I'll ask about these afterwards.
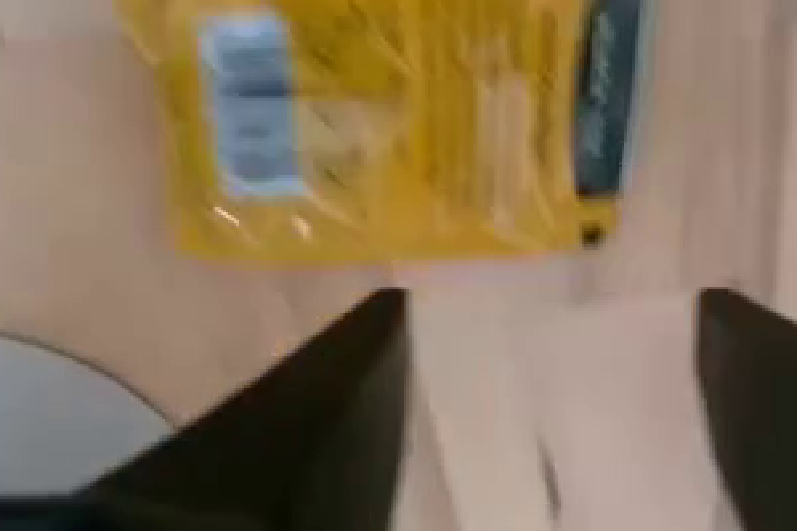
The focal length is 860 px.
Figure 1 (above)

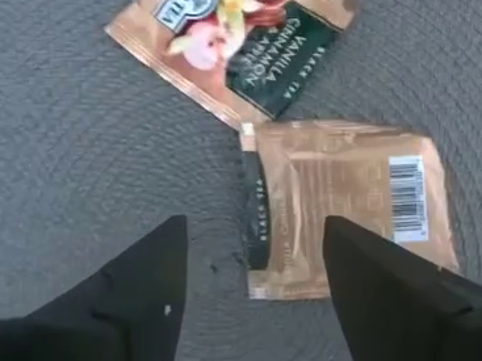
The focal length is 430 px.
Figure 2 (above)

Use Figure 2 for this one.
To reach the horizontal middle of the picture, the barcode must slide left.
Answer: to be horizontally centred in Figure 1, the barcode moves right.
